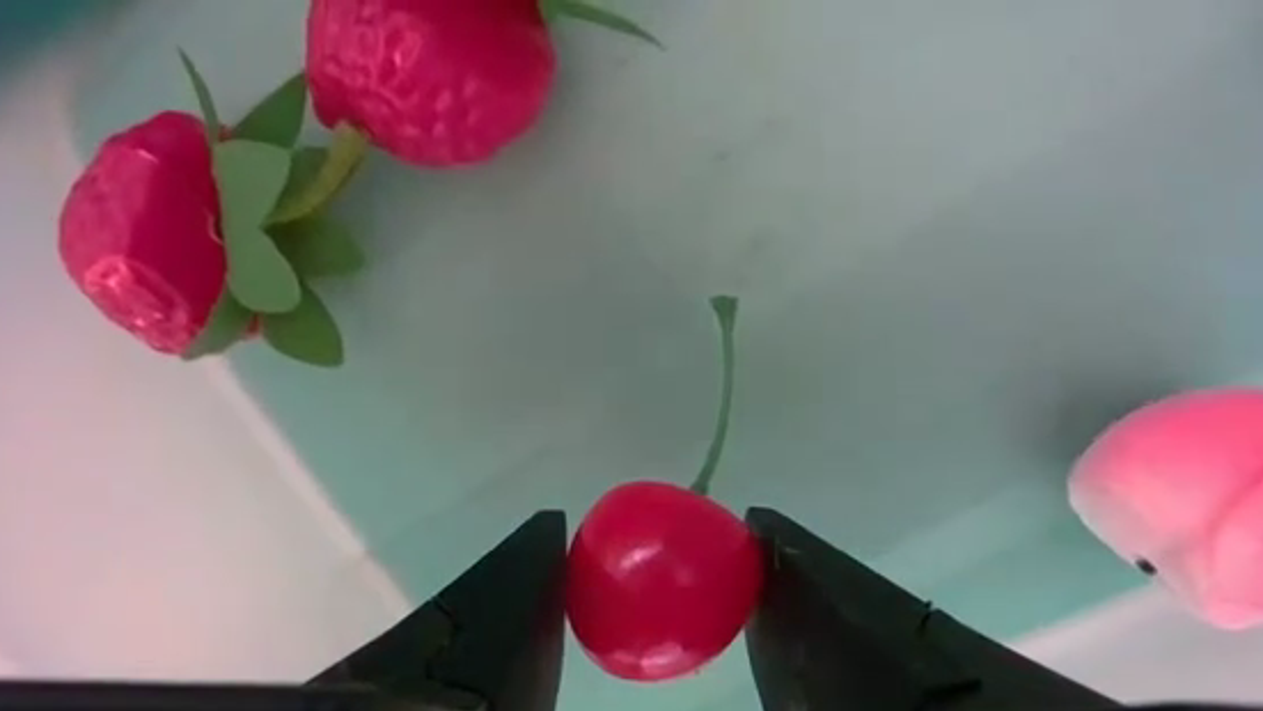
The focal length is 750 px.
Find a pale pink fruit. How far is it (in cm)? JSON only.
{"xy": [1206, 505], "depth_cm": 10.2}
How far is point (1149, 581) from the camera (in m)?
0.13
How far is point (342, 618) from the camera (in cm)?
14.5
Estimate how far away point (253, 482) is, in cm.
13.7
